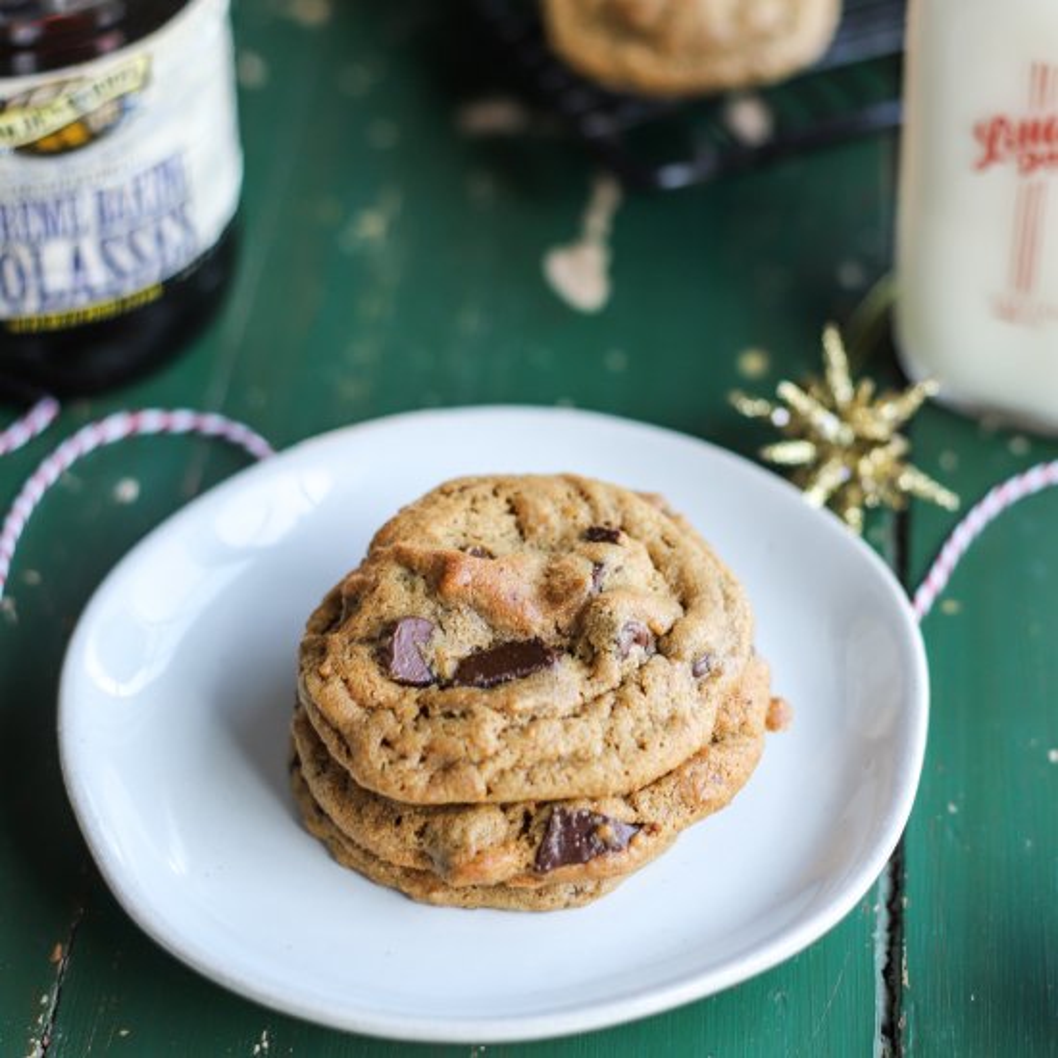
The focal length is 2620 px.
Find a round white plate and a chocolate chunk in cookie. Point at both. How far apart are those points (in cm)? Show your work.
Round white plate: pixel (399, 955), depth: about 45.9 cm
Chocolate chunk in cookie: pixel (504, 662), depth: about 46.3 cm
Offset across the image: about 5.4 cm
Depth offset = 46.3 - 45.9 = 0.4 cm
Straight-line distance = sqrt(offset across the image^2 + depth offset^2) = sqrt(5.4^2 + 0.4^2) = 5.4 cm
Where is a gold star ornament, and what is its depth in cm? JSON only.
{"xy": [847, 439], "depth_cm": 56.1}
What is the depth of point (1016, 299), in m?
0.560
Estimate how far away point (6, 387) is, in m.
0.587
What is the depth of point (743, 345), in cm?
61.6
